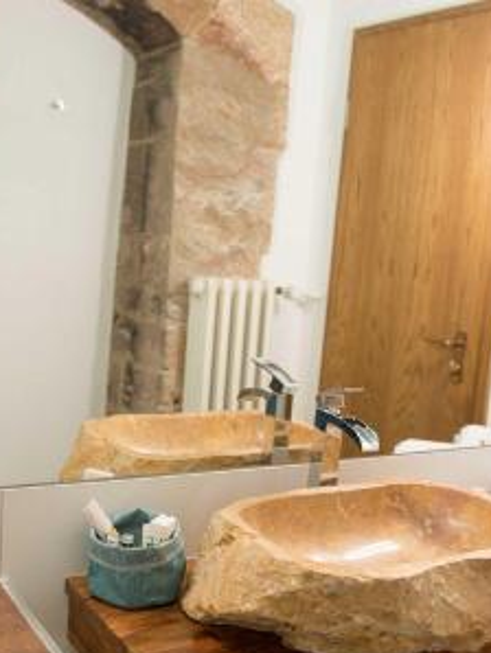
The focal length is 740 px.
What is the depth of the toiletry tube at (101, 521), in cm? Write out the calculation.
Edge pixels: (88, 501), (117, 543)
Actual size ≈ 8.0 cm
Size in the image = sqrt((117 - 88)^2 + (543 - 501)^2) = 51 px
Distance = focal length * actual size / size in the image = 740 * 8.0 / 51 = 116.1 cm
